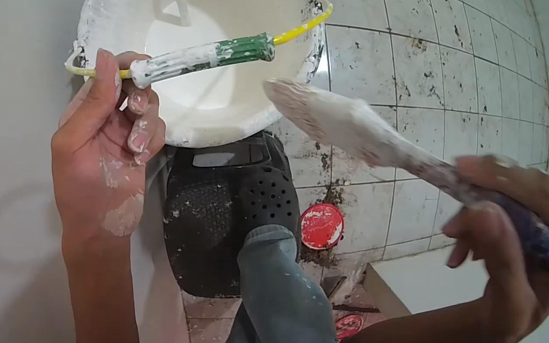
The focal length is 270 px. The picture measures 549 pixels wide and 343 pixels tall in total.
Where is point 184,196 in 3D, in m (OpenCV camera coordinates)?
(-0.168, 0.049, 0.479)

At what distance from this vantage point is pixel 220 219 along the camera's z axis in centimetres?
50.3

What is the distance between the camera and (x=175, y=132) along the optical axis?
0.265 m

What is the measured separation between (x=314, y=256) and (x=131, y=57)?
104.3cm

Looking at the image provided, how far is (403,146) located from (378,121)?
0.056 ft

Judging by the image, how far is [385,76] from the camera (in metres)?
0.989

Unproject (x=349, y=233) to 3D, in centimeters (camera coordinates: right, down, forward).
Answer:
(33.0, 26.2, 109.6)

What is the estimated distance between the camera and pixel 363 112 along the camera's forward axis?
124 millimetres

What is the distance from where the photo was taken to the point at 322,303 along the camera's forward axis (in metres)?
0.289

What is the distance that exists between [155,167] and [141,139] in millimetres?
706

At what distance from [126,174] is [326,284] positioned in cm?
115.5

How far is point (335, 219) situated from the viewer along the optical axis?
1.037 meters

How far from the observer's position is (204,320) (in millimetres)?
1084

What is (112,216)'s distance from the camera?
13.8cm

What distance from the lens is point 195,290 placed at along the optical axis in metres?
0.525

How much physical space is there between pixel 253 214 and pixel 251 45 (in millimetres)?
359

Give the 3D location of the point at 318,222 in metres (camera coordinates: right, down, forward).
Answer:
(0.177, 0.200, 1.031)

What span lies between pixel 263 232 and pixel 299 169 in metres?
0.563
